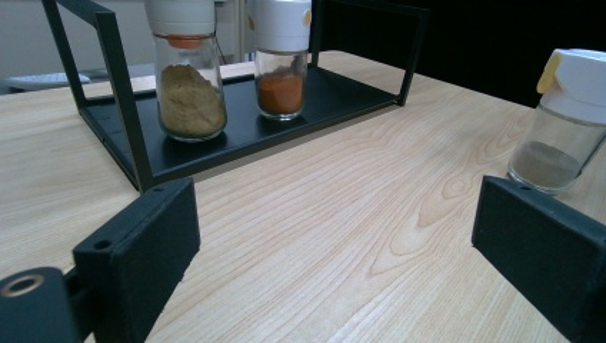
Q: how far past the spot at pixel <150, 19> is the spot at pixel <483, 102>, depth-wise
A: Approximately 324 mm
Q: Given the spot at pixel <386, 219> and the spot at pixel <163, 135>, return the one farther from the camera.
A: The spot at pixel <163, 135>
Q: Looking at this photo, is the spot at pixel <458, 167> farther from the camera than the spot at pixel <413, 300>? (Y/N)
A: Y
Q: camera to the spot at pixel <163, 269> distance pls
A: Approximately 76 mm
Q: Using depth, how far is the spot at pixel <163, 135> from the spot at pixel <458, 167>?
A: Approximately 351 mm
